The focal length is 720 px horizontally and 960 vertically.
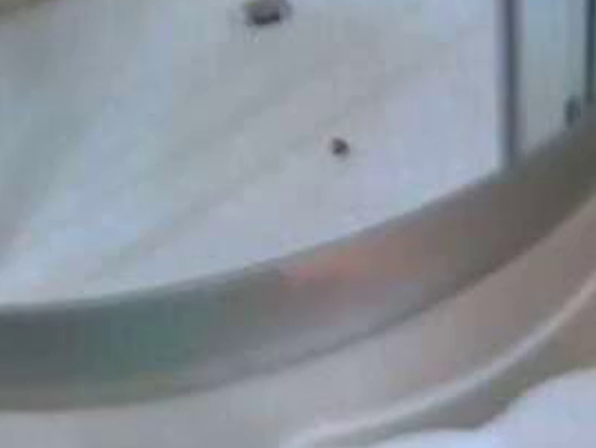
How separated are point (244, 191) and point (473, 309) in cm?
32.9

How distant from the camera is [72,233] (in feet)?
2.70

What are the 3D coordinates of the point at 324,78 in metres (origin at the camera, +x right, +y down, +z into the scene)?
(0.038, -0.140, 0.963)

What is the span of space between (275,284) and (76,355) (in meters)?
0.14

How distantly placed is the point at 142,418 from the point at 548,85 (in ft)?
1.18

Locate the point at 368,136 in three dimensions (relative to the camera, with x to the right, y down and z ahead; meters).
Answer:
(0.084, -0.076, 0.845)

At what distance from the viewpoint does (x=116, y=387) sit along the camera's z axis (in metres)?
0.53

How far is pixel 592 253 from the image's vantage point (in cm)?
60.7

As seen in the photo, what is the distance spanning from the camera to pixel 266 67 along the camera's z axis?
1.01m

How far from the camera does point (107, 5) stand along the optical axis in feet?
3.90

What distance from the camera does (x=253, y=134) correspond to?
899 millimetres

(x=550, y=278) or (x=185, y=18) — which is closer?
(x=550, y=278)

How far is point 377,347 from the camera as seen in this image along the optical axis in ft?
1.77

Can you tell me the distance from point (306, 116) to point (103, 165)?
236mm

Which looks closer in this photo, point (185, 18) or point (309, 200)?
point (309, 200)

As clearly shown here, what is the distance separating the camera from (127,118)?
3.207 feet

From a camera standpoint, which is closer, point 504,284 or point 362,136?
point 504,284

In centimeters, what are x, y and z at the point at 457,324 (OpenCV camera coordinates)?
(12.4, 5.9, 55.4)

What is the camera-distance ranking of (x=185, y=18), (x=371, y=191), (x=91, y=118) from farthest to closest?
(x=185, y=18) → (x=91, y=118) → (x=371, y=191)

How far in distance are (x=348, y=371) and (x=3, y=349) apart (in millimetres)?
230

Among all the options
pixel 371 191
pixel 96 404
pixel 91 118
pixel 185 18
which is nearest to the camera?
pixel 96 404

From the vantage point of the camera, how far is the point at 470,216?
0.53 metres

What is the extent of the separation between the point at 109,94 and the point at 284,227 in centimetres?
37.3
